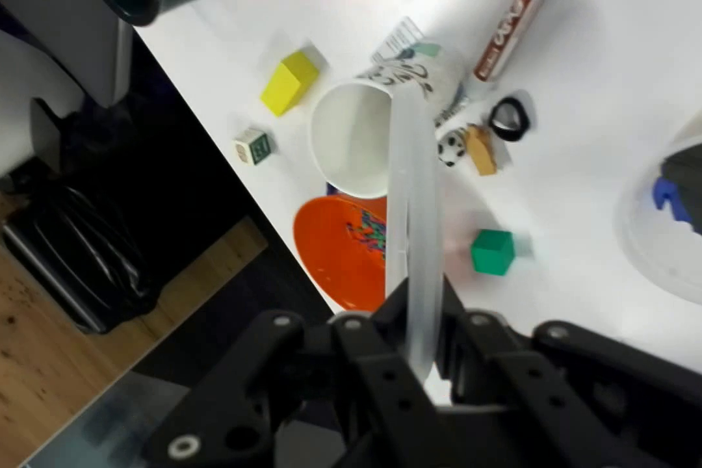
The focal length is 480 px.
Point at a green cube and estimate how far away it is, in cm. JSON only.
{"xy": [494, 249], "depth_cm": 42.3}
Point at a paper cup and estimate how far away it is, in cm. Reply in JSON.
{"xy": [352, 111], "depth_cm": 33.6}
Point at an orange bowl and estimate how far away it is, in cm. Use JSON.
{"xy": [340, 220], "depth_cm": 55.1}
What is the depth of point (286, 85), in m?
0.459
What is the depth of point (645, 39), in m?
0.289
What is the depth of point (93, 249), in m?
1.603
